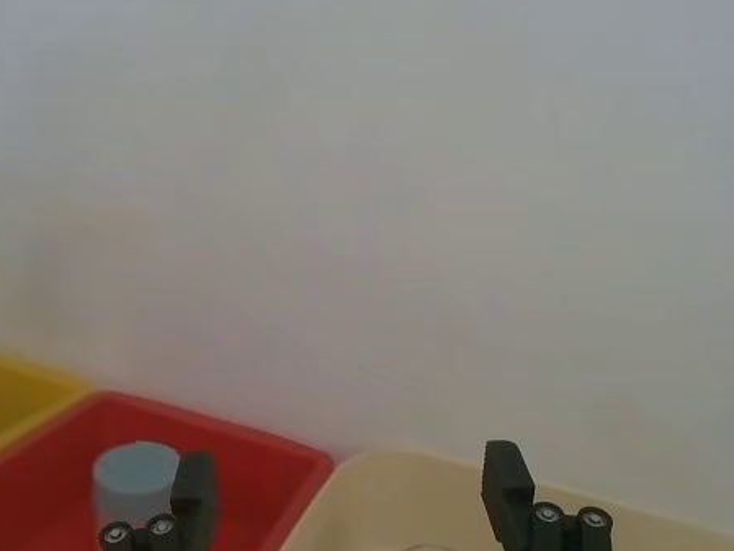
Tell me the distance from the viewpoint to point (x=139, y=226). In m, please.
About 0.435 meters.

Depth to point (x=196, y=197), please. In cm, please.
It's about 42.0 centimeters away.

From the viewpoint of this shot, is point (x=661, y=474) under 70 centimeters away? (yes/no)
Yes

